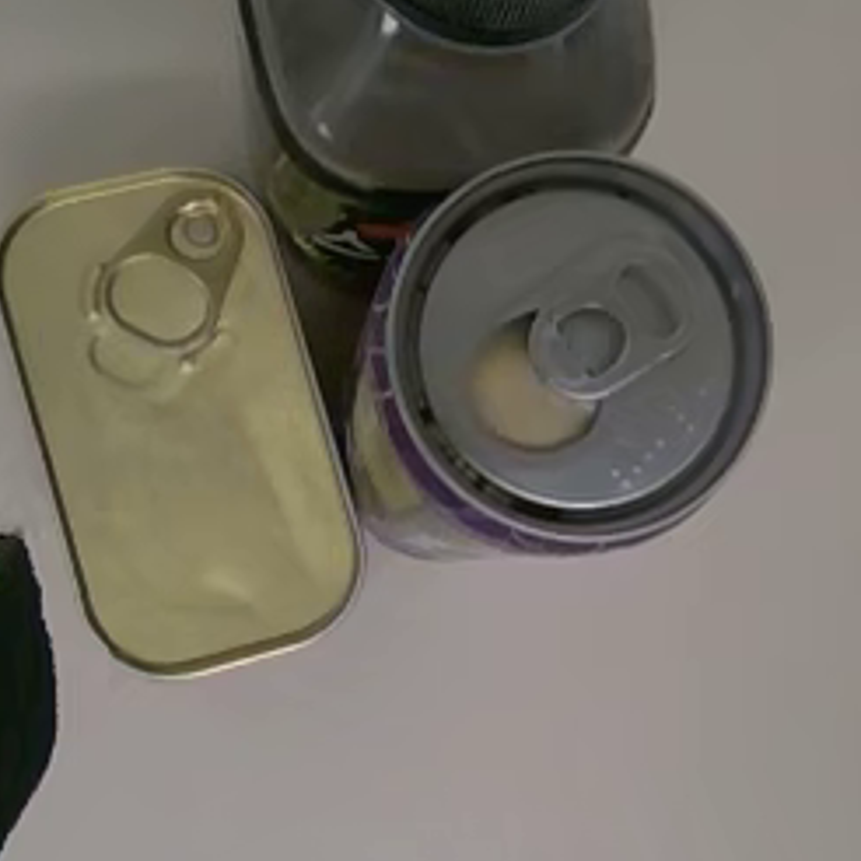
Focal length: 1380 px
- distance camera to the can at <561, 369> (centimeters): 19.1
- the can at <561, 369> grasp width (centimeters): 5.7
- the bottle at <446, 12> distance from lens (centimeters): 18.7
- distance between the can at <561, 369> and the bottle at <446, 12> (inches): 2.0
